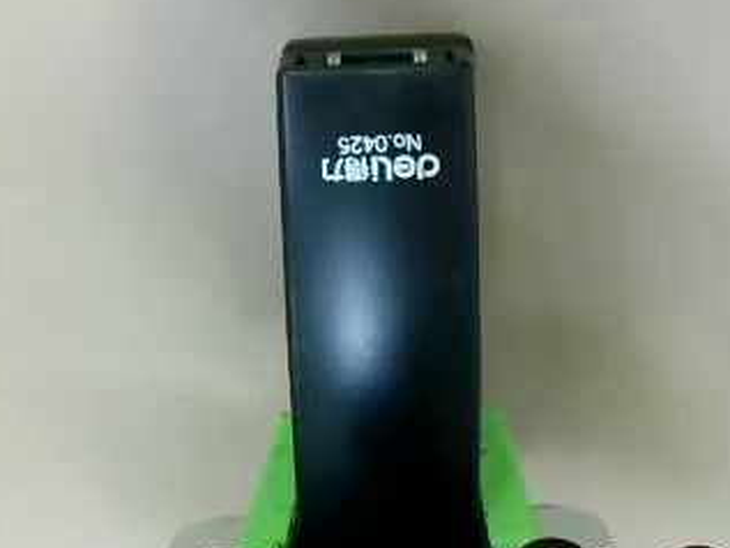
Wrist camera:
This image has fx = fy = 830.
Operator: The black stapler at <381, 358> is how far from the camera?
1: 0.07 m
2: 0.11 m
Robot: 2
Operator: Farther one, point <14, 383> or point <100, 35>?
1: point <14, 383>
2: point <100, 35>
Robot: 1
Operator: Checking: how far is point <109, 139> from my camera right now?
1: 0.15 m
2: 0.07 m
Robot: 1
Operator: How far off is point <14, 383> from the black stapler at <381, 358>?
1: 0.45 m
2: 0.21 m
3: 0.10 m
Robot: 3
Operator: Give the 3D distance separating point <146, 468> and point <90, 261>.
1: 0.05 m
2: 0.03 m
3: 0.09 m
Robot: 1
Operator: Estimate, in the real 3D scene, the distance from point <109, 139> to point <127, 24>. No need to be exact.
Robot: 0.02 m
